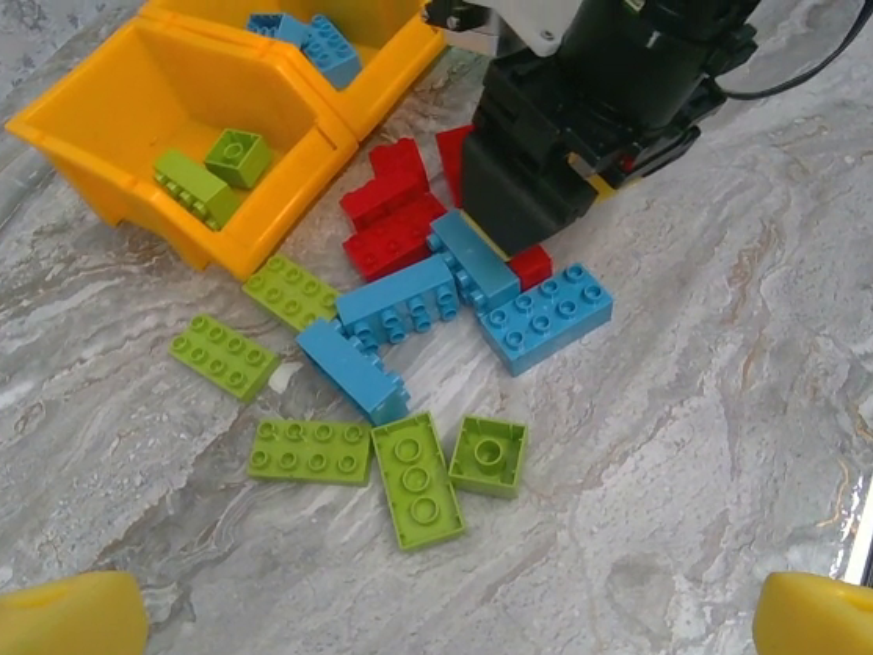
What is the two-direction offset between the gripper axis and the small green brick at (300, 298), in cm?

8.4 cm left, then 4.0 cm down

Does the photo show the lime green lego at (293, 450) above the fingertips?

yes

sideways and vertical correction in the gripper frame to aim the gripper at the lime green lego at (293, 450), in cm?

7.9 cm left, then 10.0 cm down

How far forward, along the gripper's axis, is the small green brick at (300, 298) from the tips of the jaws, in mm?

268 mm

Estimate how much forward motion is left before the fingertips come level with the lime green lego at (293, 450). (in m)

0.202 m

